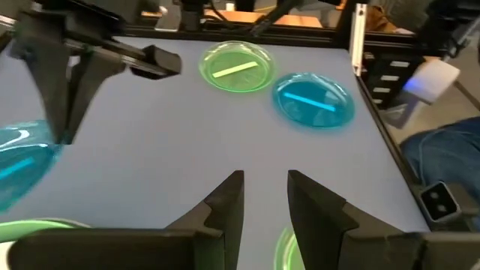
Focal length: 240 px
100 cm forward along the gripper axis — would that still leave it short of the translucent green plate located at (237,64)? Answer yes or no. No
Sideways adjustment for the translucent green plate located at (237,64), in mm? Left 22 mm
